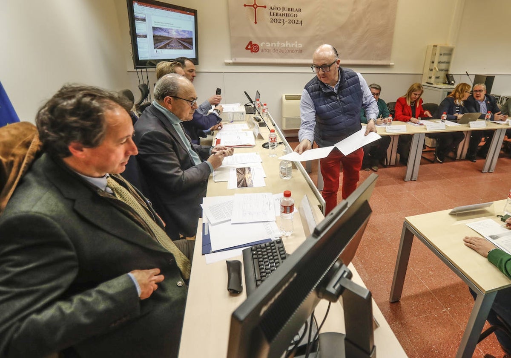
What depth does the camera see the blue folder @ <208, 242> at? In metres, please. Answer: 1.112 metres, roughly.
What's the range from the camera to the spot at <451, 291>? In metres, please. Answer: About 1.631 metres from the camera.
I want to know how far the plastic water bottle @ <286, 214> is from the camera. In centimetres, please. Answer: It's about 119.0 centimetres away.
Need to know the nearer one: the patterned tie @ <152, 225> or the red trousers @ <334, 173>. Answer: The closer one is the patterned tie.
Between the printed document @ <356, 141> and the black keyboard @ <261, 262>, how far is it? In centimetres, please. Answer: approx 116.3 centimetres
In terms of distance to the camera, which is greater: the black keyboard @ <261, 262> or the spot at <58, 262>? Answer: The black keyboard @ <261, 262> sits farther back.
